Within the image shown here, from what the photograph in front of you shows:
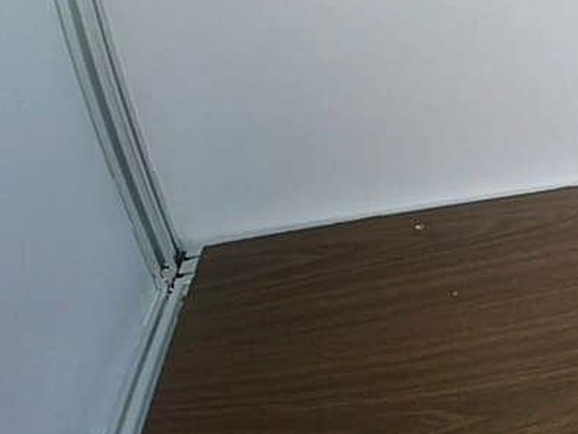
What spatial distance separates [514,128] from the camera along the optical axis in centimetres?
43.0

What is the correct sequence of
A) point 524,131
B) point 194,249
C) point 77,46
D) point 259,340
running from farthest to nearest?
point 194,249 → point 524,131 → point 77,46 → point 259,340

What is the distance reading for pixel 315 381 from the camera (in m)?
0.288

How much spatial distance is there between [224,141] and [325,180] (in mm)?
103

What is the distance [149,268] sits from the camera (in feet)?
1.526

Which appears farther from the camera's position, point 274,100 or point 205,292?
point 274,100

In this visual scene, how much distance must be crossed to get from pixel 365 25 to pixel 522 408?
1.075ft

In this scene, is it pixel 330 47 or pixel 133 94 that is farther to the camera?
pixel 133 94

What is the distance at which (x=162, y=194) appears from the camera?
0.491 meters

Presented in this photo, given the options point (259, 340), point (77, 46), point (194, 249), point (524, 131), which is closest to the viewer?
point (259, 340)

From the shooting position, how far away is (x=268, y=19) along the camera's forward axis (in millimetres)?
411

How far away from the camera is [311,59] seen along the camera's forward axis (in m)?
0.423

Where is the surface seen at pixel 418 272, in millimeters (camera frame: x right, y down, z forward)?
(97, 42, 360)

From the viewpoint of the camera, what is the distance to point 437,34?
40.3cm

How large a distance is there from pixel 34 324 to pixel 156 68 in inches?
10.13

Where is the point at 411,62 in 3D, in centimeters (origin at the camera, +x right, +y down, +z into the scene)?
(10.5, -13.8, 41.6)

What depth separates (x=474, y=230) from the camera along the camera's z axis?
0.394 meters

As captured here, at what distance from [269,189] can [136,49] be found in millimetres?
186

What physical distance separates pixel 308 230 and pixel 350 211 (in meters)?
0.049

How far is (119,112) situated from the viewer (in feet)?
1.427

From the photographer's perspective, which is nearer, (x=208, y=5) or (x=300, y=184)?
(x=208, y=5)

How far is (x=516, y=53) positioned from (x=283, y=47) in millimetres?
211

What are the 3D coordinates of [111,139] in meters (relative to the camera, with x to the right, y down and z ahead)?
(-0.162, -0.072, 0.430)
